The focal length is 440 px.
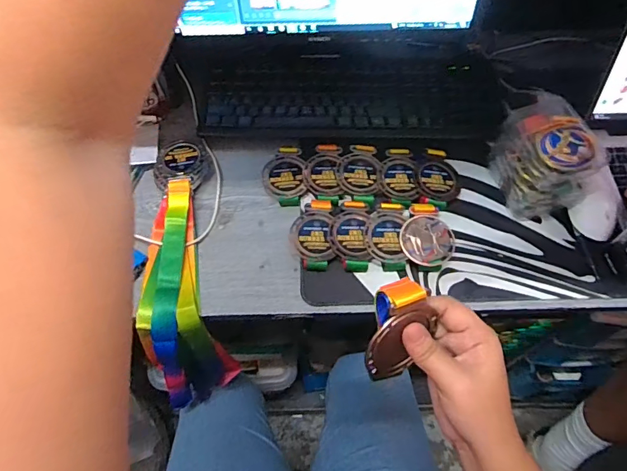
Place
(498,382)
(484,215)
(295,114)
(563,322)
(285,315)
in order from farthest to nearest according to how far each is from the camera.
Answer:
(563,322) → (295,114) → (484,215) → (285,315) → (498,382)

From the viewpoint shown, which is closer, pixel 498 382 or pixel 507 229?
pixel 498 382

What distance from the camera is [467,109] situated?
2.122ft

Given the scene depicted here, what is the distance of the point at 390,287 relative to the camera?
0.309 meters

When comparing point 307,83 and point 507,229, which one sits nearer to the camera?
point 507,229

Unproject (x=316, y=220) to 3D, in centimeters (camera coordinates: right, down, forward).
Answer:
(0.4, -1.8, 54.9)

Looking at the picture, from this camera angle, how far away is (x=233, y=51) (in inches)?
25.76

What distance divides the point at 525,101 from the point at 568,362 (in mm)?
541

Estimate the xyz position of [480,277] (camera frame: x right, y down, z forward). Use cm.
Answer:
(19.9, 5.0, 53.0)

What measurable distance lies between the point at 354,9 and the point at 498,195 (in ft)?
1.023

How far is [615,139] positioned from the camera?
62.4cm

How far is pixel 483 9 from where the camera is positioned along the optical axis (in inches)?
23.28

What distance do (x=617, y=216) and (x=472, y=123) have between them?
220 mm

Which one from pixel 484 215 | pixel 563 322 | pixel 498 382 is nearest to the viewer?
pixel 498 382

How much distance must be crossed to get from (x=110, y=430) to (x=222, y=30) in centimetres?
57.7

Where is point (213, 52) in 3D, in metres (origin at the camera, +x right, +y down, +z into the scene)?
(-0.144, -0.265, 0.642)

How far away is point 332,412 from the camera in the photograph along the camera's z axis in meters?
0.691

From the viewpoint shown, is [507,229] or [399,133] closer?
[507,229]

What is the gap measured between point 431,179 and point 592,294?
0.231 meters

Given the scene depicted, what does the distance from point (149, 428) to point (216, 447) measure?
0.236 meters

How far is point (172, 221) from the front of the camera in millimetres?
545

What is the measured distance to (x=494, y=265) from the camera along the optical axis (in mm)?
535

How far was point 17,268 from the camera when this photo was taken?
0.458ft
